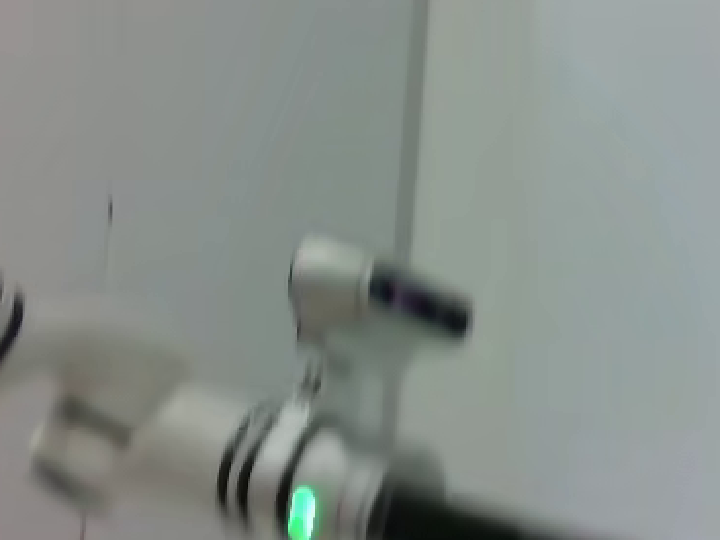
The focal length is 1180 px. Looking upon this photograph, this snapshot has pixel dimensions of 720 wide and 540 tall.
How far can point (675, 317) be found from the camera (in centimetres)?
86.9

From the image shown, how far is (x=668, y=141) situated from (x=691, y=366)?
6.88 inches

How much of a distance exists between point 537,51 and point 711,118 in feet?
1.022

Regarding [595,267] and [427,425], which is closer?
[595,267]

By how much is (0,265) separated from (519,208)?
64.9cm

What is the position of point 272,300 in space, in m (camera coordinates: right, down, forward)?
(-0.107, 0.038, 1.474)

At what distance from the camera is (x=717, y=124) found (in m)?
0.833

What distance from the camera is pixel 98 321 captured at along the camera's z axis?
581 millimetres

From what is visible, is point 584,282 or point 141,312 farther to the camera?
point 141,312

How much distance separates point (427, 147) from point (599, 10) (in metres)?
0.442

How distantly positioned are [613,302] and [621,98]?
0.168 meters

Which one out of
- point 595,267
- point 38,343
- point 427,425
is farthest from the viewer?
point 427,425

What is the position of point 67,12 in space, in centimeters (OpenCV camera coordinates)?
(-33.7, -29.9, 142.2)

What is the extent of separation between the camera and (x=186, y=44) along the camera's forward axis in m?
1.440

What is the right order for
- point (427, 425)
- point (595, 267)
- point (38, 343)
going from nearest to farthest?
point (38, 343) → point (595, 267) → point (427, 425)

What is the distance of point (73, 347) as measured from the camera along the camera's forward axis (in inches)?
22.37

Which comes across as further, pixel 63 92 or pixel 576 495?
pixel 63 92

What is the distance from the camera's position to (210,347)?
57.97 inches

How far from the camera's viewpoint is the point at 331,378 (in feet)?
1.667

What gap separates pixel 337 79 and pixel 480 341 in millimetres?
420

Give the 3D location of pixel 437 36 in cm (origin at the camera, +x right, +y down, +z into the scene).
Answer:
(9.2, -27.8, 140.4)

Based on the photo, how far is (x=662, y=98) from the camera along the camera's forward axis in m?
0.901

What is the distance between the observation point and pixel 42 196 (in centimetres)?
143.6
